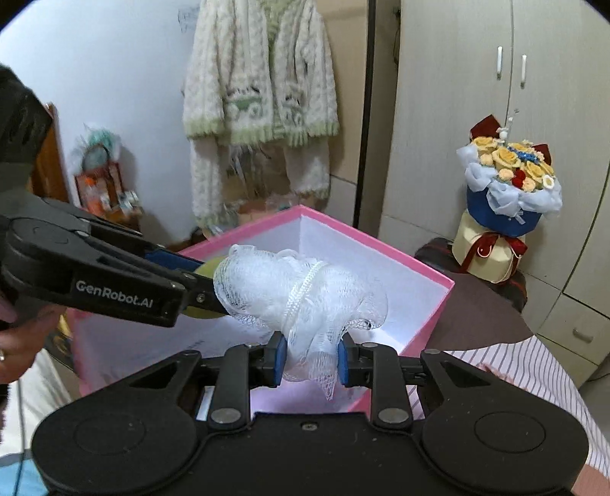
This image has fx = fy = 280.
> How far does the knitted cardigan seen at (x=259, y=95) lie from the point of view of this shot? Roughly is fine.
30 inches.
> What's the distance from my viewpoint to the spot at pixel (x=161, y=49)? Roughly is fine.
35 inches.
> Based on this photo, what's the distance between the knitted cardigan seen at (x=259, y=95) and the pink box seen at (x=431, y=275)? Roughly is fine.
32 inches.
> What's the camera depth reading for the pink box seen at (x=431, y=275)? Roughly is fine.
10 inches.
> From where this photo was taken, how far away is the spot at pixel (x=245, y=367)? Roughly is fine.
3 inches.
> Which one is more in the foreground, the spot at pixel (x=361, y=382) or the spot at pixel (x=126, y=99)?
The spot at pixel (x=361, y=382).
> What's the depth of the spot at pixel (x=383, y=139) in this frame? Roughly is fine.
41 inches.
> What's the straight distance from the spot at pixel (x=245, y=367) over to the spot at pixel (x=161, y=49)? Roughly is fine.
59 inches.
